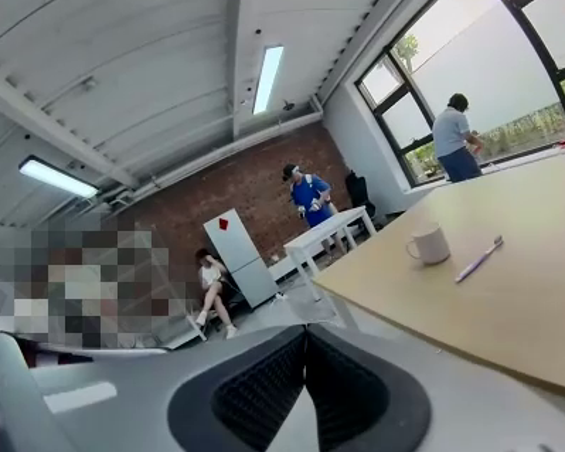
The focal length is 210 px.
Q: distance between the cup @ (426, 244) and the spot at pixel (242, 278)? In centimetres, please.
about 280.3 cm
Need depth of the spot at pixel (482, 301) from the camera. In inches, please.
about 10.7 in
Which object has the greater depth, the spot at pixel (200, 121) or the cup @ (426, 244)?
the spot at pixel (200, 121)
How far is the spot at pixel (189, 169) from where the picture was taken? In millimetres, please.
about 3199 mm
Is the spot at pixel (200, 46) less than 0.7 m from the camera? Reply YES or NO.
NO
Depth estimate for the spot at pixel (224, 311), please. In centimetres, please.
about 274.6 cm
